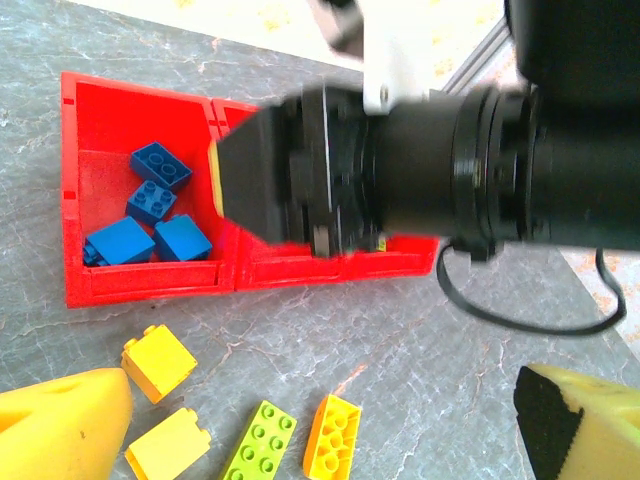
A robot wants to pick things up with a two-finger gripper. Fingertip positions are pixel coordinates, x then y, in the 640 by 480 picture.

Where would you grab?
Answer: [[121, 392], [183, 343]]

